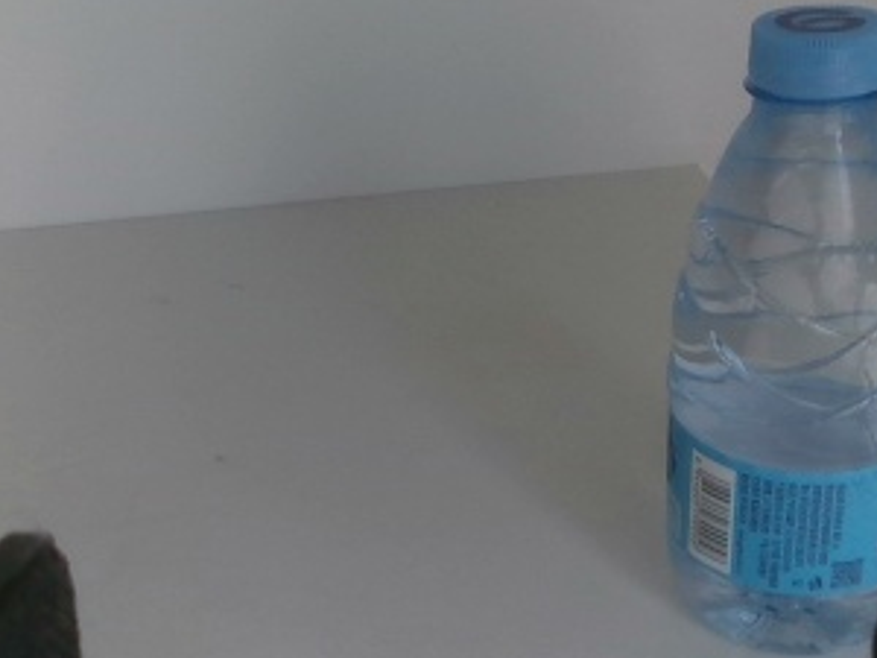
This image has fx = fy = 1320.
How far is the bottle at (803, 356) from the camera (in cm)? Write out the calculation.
Physical size ≈ 16.3 cm
Edge pixels: (803, 7), (803, 650)
Apparent size = 650 - 7 = 643 px
Depth = focal length * physical size / apparent size = 1320 * 16.3 / 643 = 33.5 cm
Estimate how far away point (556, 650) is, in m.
0.353
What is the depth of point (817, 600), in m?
0.334
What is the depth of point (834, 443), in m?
0.319
